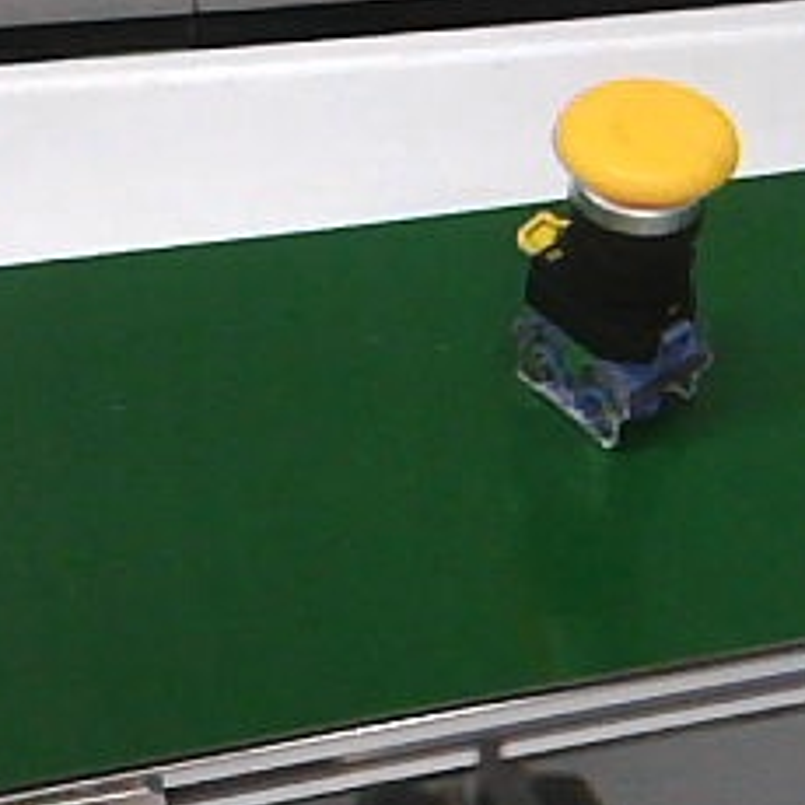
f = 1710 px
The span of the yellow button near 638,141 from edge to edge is 35 millimetres.
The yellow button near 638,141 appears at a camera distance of 333 millimetres.
